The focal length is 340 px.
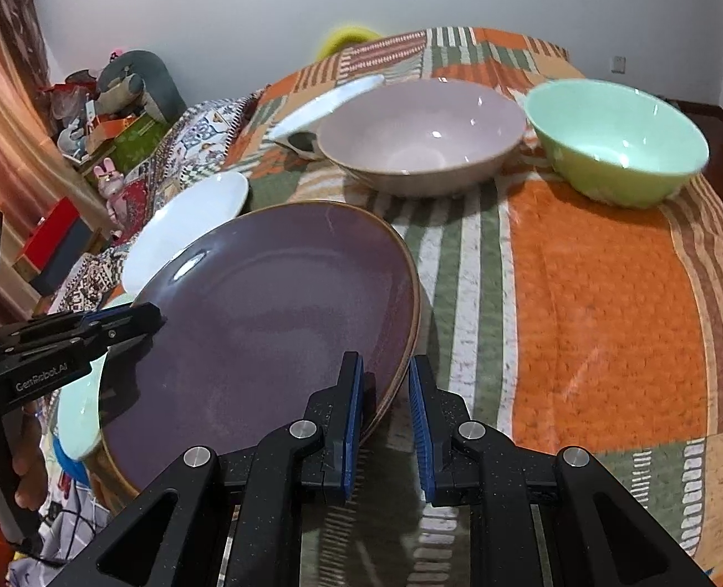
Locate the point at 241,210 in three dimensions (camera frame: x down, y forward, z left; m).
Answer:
(-0.088, 0.346, 0.130)

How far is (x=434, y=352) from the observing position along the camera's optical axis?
0.16 meters

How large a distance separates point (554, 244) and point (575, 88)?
0.16 metres

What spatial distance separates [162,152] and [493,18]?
1.37 meters

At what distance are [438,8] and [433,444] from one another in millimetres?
1570

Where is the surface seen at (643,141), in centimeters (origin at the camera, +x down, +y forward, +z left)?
(-12.3, 18.7, -22.9)

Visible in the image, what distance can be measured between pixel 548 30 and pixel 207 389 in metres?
1.72

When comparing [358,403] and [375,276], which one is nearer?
[358,403]

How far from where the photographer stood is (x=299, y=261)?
0.20 metres

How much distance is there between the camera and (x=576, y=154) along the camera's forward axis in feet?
0.51

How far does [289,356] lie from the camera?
0.17 m

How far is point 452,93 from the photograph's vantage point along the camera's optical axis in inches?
10.21

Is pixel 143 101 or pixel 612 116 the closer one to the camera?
pixel 612 116

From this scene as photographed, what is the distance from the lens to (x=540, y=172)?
8.47 inches

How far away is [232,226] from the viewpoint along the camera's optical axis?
0.23 meters

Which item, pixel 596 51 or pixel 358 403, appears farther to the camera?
pixel 596 51

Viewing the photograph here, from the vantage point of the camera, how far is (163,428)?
0.480 ft
